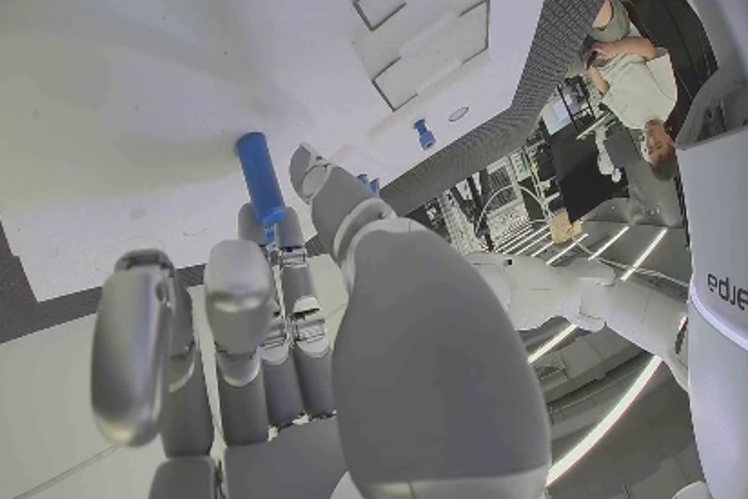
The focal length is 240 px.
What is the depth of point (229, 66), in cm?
8.5
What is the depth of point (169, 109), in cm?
8.3
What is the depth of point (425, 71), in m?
0.12
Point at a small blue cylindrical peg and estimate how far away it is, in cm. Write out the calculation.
Location: (260, 175)
Edge pixels: (247, 133), (273, 224)
Size in the image = √((273 - 247)² + (224 - 133)²) = 95 px
Actual size ≈ 4.5 cm
Distance = focal length · actual size / size in the image = 240 · 4.5 / 95 = 11.4 cm
